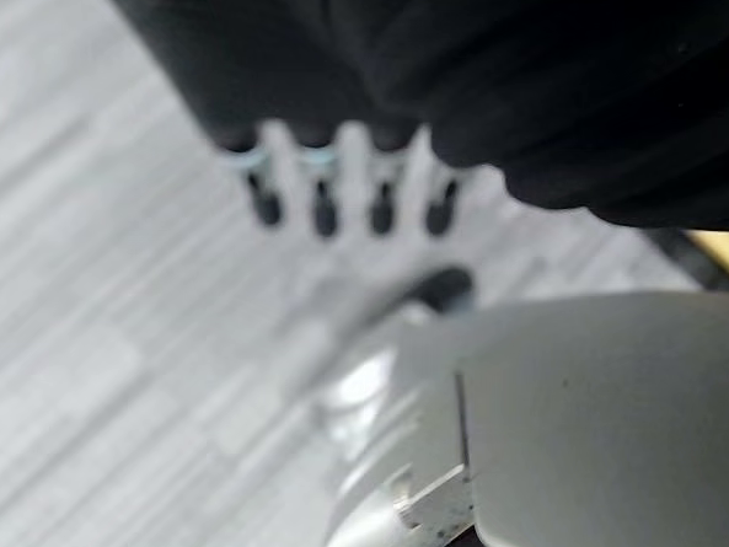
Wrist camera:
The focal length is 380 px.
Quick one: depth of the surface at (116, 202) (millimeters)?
About 487 millimeters from the camera.

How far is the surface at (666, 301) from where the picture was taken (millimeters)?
Its depth is about 92 millimeters.

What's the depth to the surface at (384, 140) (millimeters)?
It's 122 millimeters away.

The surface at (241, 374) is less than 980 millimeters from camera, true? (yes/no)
Yes

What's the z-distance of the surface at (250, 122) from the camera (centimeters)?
Around 10.7 centimeters.

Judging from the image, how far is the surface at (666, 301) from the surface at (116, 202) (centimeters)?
They're about 55.4 centimeters apart.

